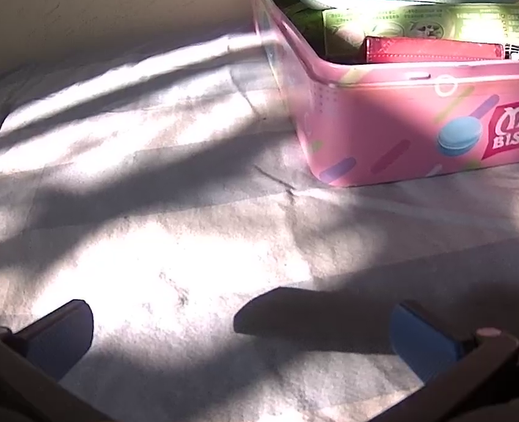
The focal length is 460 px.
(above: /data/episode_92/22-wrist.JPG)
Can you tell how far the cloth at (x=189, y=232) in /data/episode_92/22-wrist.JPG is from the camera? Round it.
9 inches
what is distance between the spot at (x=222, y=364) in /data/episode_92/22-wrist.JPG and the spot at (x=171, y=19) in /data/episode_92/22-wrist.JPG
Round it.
16 inches
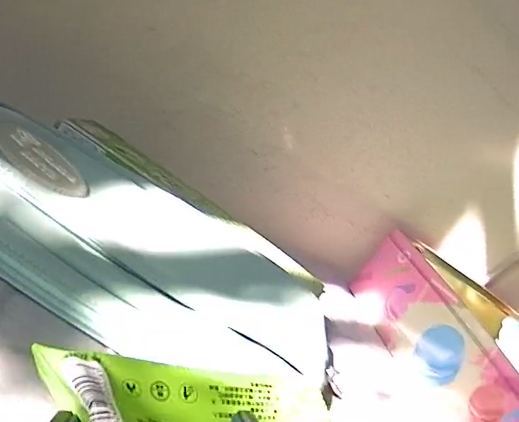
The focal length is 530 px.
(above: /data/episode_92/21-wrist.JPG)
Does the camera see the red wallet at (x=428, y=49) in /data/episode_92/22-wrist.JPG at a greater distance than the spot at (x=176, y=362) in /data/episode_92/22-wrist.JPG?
yes
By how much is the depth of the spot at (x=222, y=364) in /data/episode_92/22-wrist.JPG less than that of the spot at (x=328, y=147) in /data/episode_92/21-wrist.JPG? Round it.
10 inches
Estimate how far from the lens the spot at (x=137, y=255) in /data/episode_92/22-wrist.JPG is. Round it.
9 inches
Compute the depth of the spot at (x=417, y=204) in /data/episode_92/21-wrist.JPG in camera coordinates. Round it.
19 inches
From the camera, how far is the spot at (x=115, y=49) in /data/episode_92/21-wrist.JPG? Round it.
14 inches
